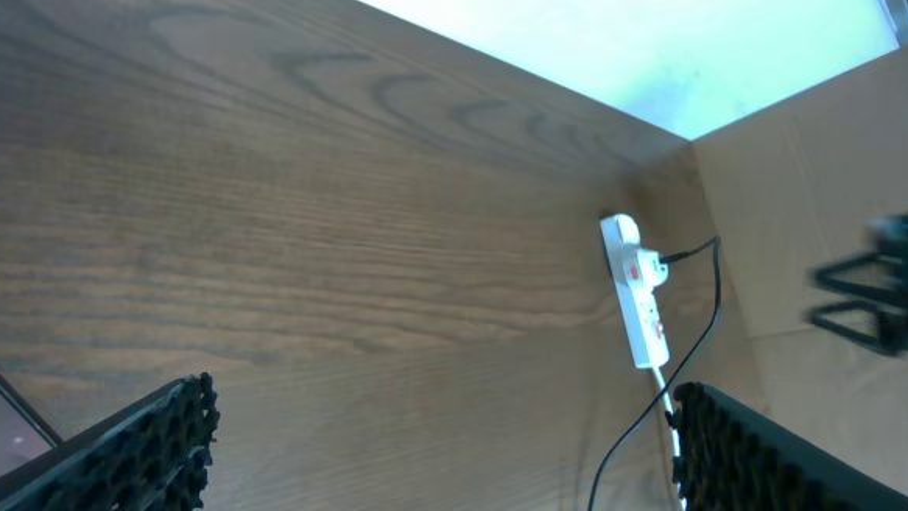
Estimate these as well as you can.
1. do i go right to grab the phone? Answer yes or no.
No
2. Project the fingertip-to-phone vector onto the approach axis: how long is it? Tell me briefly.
Close to 10.5 cm.
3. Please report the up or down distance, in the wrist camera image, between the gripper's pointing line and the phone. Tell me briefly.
Shift 12.6 cm down to line up.
